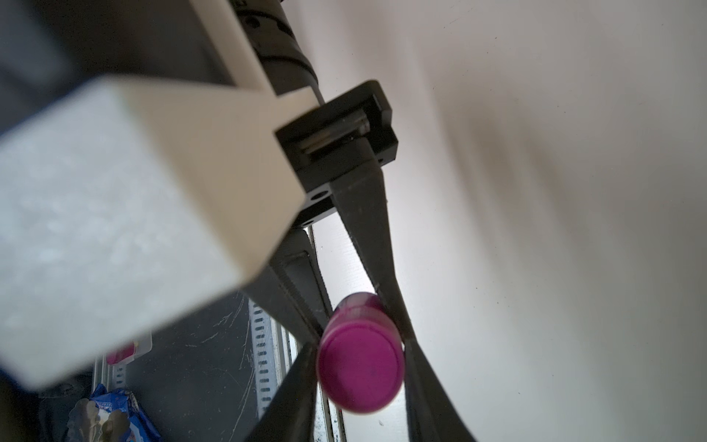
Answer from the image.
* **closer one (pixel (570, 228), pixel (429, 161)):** pixel (570, 228)
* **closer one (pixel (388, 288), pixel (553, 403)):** pixel (388, 288)
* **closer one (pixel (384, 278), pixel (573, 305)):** pixel (384, 278)
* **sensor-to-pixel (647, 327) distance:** 0.211 m
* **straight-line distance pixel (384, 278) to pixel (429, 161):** 0.234 m
